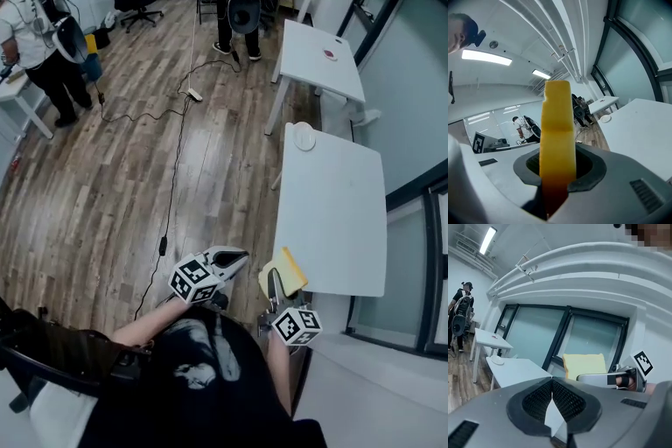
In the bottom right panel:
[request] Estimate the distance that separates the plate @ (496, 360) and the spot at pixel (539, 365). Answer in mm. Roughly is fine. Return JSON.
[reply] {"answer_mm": 840}
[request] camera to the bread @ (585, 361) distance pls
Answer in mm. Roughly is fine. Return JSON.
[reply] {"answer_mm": 183}
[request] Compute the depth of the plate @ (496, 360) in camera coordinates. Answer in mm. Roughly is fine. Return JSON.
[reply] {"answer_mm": 572}
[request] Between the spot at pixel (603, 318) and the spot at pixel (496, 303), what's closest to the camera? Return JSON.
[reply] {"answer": "spot at pixel (603, 318)"}
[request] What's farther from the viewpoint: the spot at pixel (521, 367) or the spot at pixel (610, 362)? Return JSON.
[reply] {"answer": "spot at pixel (610, 362)"}
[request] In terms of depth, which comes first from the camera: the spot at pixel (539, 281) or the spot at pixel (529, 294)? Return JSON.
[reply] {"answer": "spot at pixel (539, 281)"}
